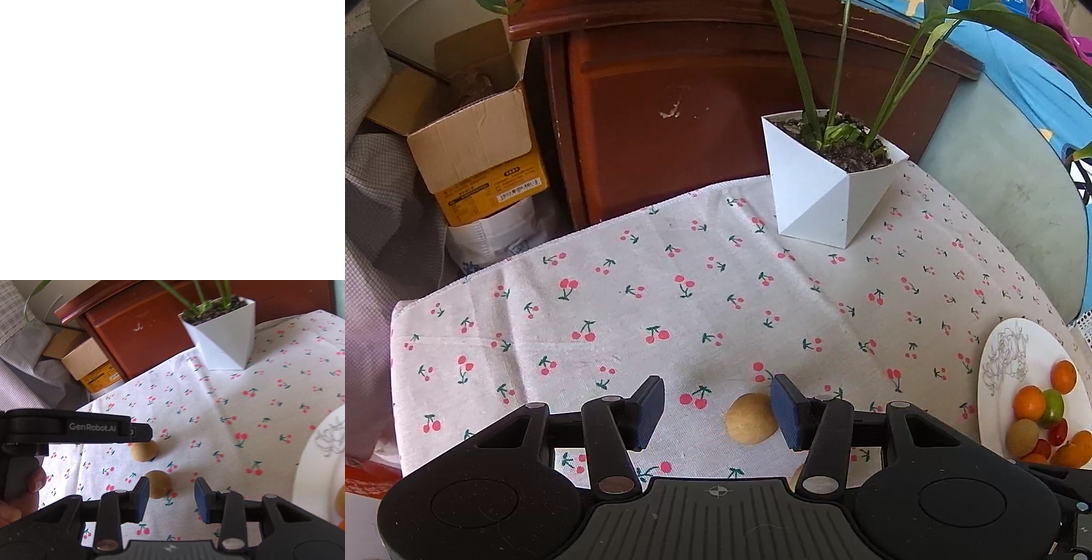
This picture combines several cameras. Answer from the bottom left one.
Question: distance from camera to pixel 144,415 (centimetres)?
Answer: about 29.1 cm

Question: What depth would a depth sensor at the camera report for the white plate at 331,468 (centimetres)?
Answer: about 13.4 cm

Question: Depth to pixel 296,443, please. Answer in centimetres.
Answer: about 17.4 cm

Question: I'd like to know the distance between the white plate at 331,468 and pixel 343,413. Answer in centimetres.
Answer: about 5.7 cm

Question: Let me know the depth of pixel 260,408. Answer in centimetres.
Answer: about 21.9 cm

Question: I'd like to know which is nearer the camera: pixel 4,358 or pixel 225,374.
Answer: pixel 225,374

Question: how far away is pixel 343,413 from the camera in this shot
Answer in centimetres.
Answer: about 15.1 cm

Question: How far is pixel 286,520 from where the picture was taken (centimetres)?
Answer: about 7.1 cm

